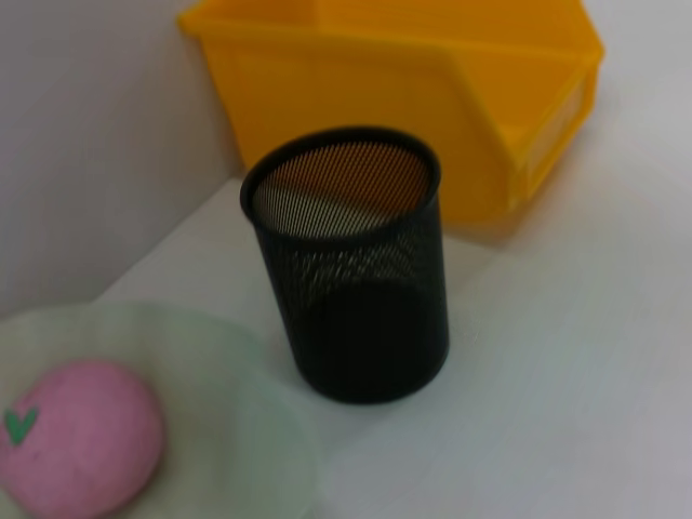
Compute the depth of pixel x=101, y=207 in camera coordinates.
roughly 0.379 m

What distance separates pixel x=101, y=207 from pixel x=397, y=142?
roughly 0.187 m

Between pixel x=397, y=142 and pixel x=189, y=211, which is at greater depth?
pixel x=189, y=211

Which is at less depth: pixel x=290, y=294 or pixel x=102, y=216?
pixel x=290, y=294

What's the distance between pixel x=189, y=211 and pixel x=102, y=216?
roughly 0.070 m

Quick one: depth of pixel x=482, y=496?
roughly 0.262 m

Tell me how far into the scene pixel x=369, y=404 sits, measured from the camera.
roughly 0.302 m

